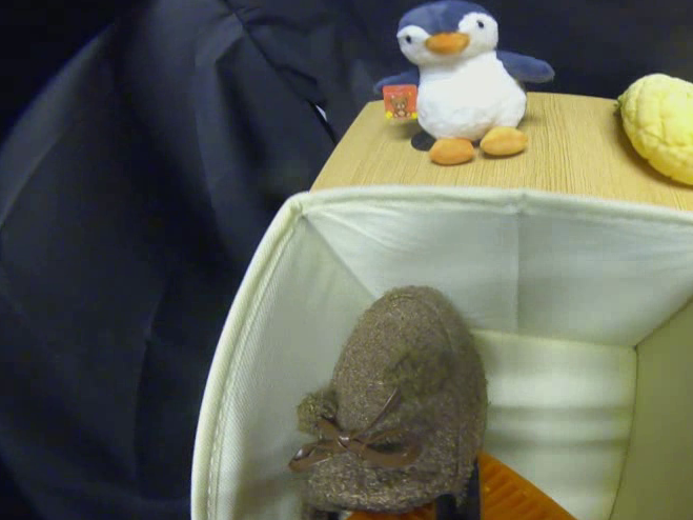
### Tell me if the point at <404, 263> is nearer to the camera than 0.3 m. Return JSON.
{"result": true}

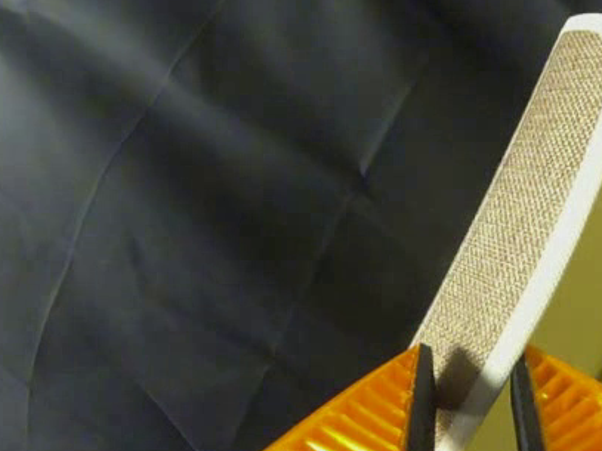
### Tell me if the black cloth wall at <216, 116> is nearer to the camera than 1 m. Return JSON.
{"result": true}

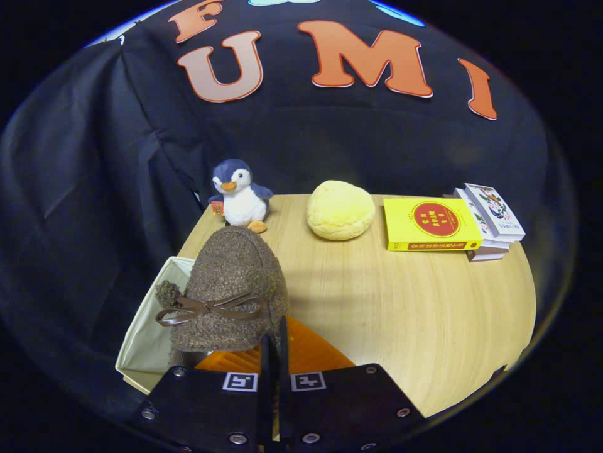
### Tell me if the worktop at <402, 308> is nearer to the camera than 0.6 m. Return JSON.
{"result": true}

